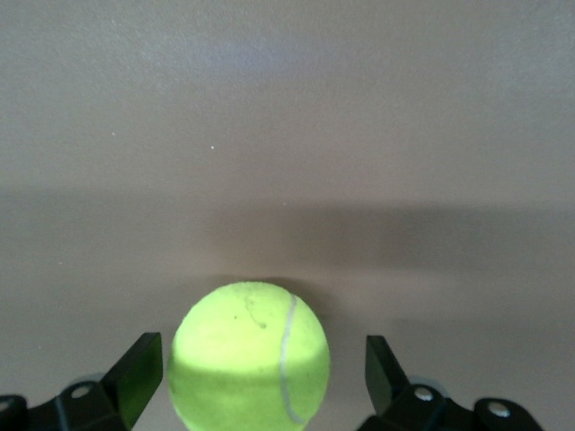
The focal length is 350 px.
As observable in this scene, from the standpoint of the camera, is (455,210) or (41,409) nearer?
(41,409)

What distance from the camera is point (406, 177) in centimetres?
15.7

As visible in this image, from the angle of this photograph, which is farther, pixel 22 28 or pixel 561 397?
pixel 561 397

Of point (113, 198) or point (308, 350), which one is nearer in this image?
point (308, 350)

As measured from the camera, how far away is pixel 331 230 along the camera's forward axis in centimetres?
16.4

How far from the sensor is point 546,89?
14.7 centimetres

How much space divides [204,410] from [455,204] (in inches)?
5.38

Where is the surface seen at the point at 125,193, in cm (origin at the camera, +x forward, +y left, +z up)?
(16.4, 7.8, 1.1)

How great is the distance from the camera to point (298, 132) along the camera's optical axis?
15.5cm

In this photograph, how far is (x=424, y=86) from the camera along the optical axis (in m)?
0.149

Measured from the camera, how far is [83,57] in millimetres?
152

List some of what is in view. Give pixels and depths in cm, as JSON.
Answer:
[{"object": "tennis ball", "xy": [249, 356], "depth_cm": 13.0}]

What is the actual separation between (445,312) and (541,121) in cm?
9.7

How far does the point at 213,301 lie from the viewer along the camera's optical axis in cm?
14.5

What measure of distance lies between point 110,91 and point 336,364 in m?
0.171

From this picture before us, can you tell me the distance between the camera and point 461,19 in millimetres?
143

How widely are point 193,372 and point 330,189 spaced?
0.095 meters

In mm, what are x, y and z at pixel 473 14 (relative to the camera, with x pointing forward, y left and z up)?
(142, -76, 84)
